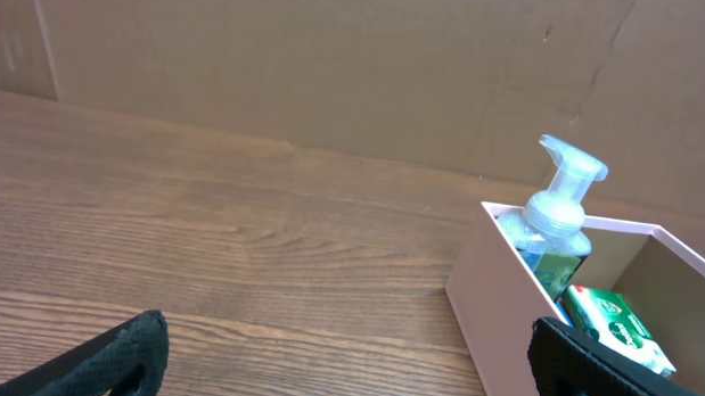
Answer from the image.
What's the depth of pixel (683, 373) in this frame? Roughly is fine.
=> 313 mm
Find the distance between pixel (419, 333) and the camera. Roughly is fine.
=> 315 mm
How far is pixel (87, 360) from me, looking through this camera? Roughly is fine.
=> 67 mm
Which is at a greater distance from the camera, pixel (696, 236) or pixel (652, 351)?
=> pixel (696, 236)
What distance is pixel (529, 320) from the camera at? Roughly is fine.
=> 239 mm
distance from pixel (141, 33) to pixel (419, 333)? Roughly is fine.
=> 542 mm
Depth to pixel (141, 33), please. Roughly is fine.
=> 523 mm
